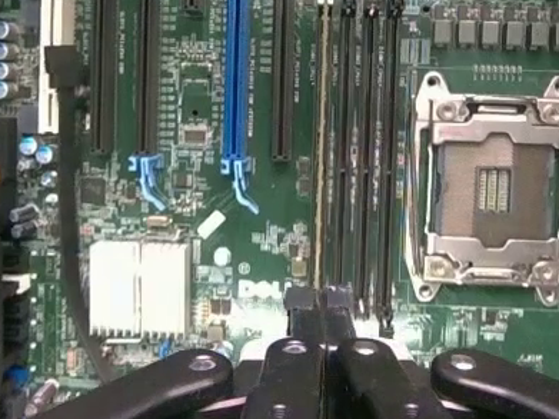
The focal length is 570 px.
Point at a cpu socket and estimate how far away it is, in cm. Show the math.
Position in the image: (495, 178)
Edge pixels: (491, 285), (496, 96)
Span in the image = √((496 − 491)² + (285 − 96)²) = 189 px
Real span ≈ 8.4 cm
Distance from the camera = focal length × real span / span in the image = 570 × 8.4 / 189 = 25.3 cm
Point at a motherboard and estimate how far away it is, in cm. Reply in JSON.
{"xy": [342, 56], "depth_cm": 25.2}
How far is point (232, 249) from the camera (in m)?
0.260
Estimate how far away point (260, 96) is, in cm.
25.7
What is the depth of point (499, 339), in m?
0.255
